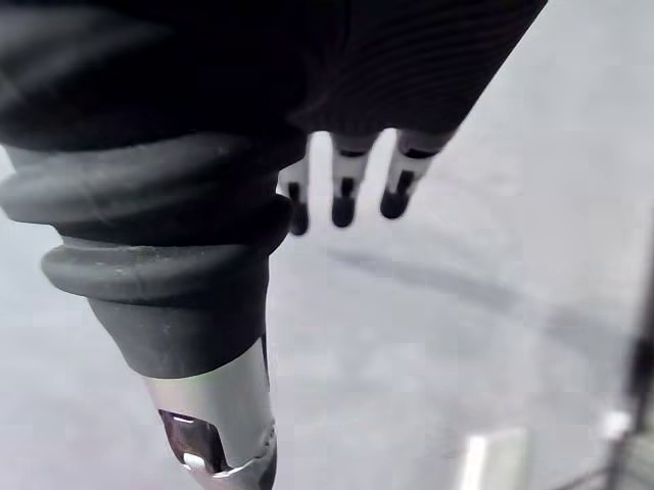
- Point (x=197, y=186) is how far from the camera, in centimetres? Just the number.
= 4.9
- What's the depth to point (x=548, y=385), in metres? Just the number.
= 0.454
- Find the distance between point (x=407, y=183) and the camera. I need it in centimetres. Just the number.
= 15.1
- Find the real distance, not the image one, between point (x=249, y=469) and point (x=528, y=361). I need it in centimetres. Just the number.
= 45.1
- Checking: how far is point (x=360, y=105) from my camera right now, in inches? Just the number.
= 2.8
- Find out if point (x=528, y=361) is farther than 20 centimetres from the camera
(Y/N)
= Y.
